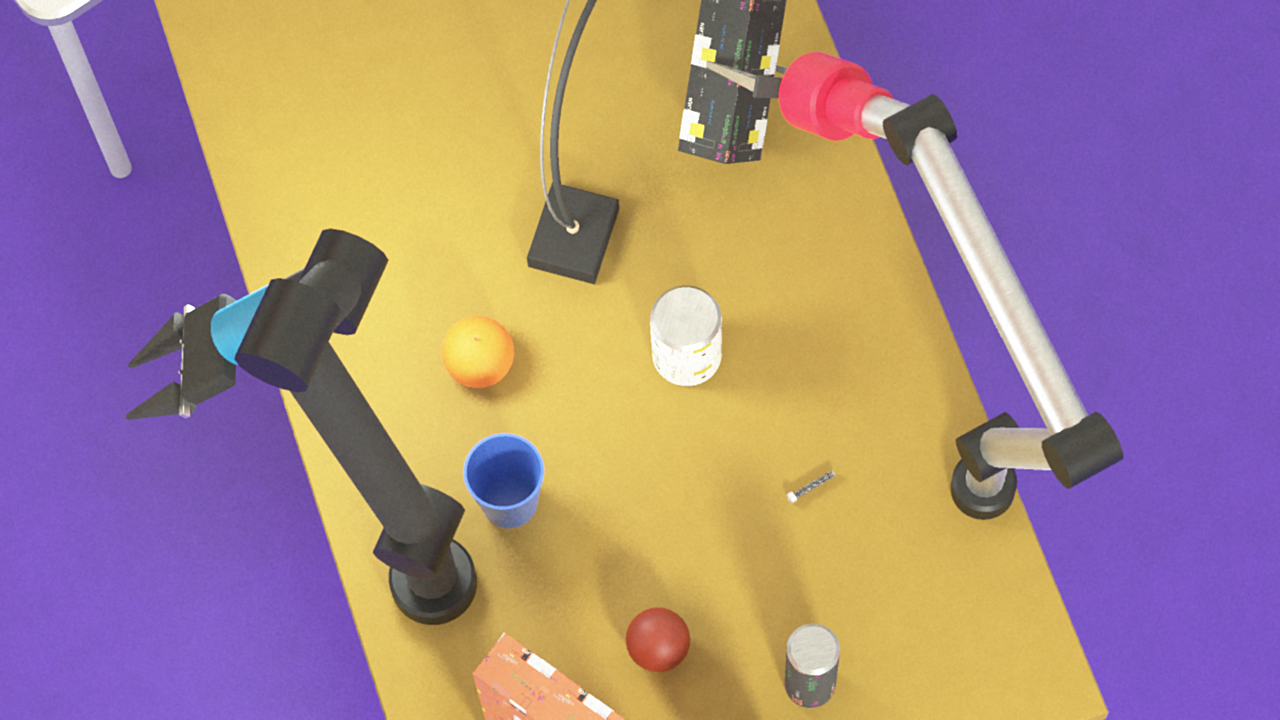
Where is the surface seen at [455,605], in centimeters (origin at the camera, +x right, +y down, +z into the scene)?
(-19.1, 25.4, 325.1)

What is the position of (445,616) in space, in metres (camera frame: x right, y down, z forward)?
(-0.201, 0.265, 3.255)

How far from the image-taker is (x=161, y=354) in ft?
10.069

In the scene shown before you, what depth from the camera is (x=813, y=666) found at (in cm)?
311.5

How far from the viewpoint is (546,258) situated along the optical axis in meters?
3.397

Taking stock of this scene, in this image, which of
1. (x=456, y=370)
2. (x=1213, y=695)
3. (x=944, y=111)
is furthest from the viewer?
(x=1213, y=695)

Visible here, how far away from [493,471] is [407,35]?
54.2 centimetres

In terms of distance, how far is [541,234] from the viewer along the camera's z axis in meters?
3.407

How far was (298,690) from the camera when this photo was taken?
12.727 feet

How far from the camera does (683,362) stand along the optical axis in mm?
3302

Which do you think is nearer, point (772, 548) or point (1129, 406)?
point (772, 548)

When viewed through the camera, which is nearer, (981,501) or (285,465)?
(981,501)

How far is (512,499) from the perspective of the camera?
3324 millimetres

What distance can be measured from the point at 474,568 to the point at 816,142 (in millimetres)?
620

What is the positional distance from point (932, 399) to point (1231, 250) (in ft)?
2.814

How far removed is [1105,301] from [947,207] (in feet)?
3.360

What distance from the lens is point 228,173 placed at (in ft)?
11.404
